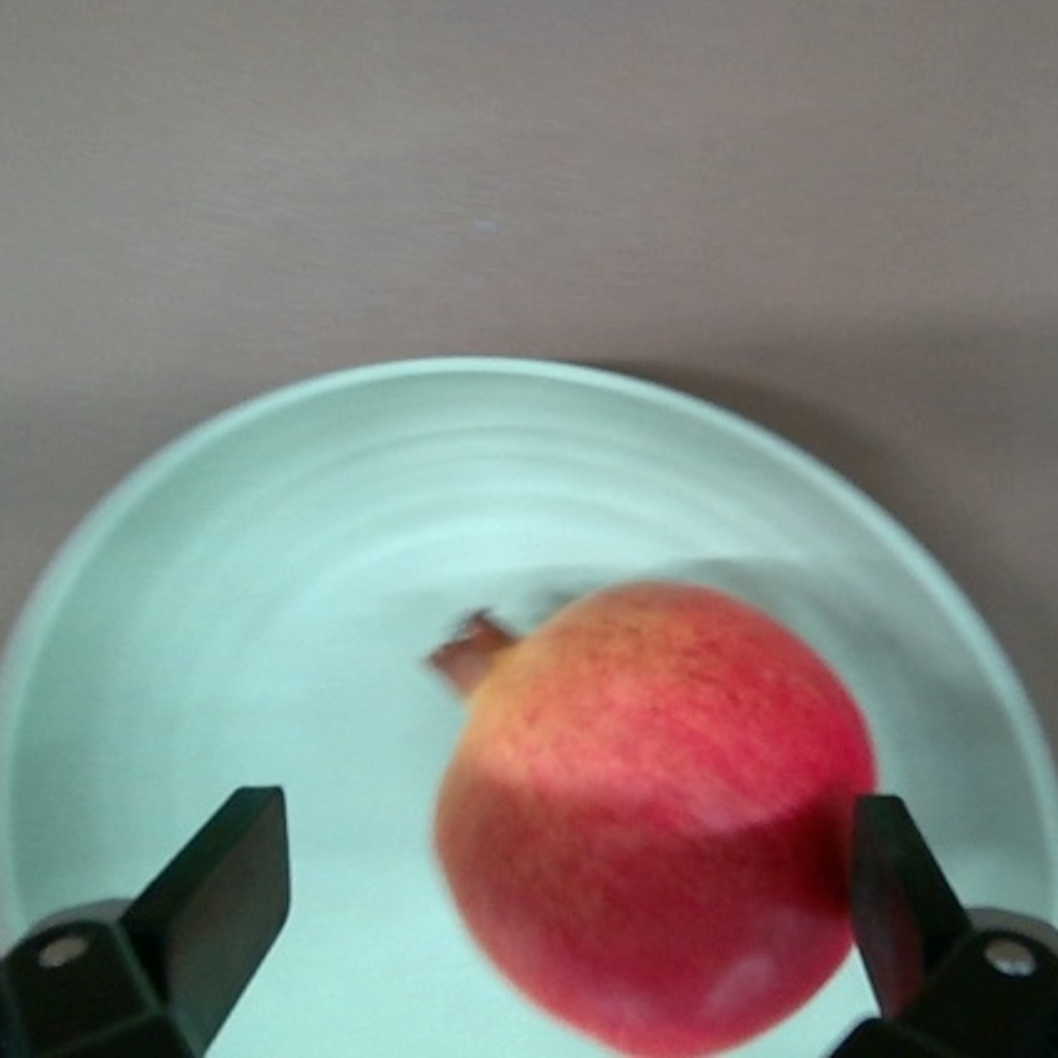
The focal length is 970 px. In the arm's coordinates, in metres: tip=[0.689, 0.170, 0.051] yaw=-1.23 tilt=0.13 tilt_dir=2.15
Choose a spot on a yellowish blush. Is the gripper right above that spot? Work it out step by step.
Yellowish blush: pixel (516, 705)
Going straight down, the gripper lands at: (577, 815)
Offset right in the picture ≈ -0.010 m
Offset up in the picture ≈ 0.019 m
Picture right, in the arm's axes = (cos(yaw), sin(yaw)) = (cos(-1.23), sin(-1.23)) = (0.334, -0.942)
Picture up, in the arm's axes = (-sin(yaw), cos(yaw)) = (0.942, 0.334)
Move = offset right · picture right + offset up · picture up = -0.010 · (0.334, -0.942) + 0.019 · (0.942, 0.334) = (0.015, 0.016) m
Target = tip + move = (0.689, 0.170) + (0.015, 0.016) = (0.704, 0.186) m
Distance to move = √(0.015² + 0.016²) = 0.022 m
Lined up (within 0.02 m)? 0.022 ≥ 0.02, so no
